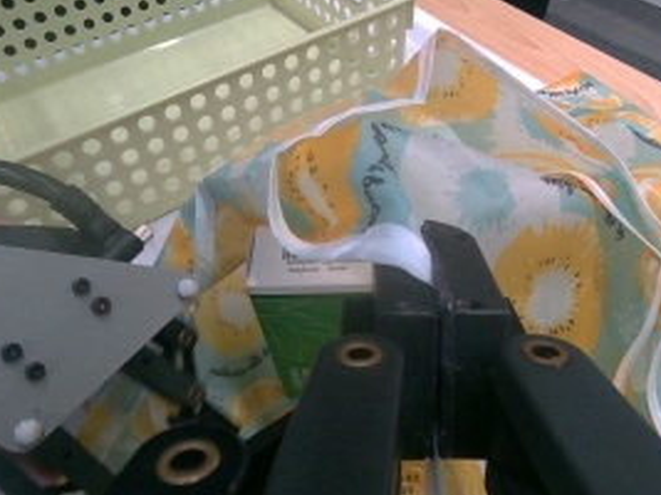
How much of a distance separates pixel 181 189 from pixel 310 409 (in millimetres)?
294

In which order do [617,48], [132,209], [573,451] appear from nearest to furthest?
[573,451] < [132,209] < [617,48]

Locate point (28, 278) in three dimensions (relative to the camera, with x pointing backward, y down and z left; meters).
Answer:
(-0.143, 0.008, 0.077)

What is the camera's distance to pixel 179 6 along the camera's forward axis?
46.0cm

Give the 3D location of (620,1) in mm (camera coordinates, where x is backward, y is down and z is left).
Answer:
(-1562, -755, -887)

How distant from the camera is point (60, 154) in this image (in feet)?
0.912

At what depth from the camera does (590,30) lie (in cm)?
154.3

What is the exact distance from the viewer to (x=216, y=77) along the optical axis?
0.973 ft

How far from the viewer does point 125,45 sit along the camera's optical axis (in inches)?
17.99

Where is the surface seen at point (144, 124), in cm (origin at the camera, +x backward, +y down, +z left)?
(-29.9, -6.7, 10.0)

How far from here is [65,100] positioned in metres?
0.431

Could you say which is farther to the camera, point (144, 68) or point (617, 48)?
point (617, 48)

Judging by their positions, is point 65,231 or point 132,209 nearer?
point 65,231

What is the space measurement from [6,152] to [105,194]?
0.460 ft

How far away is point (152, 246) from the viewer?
1.091 ft

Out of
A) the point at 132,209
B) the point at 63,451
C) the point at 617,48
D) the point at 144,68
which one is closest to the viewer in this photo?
the point at 63,451

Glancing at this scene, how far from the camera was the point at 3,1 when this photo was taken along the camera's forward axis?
39.7 cm

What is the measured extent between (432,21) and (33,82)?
33.6cm

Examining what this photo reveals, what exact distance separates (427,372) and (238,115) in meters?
0.269

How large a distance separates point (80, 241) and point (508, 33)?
0.426 m

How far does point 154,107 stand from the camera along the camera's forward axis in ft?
0.946

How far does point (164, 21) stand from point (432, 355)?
461mm

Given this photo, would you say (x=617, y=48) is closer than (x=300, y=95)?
No
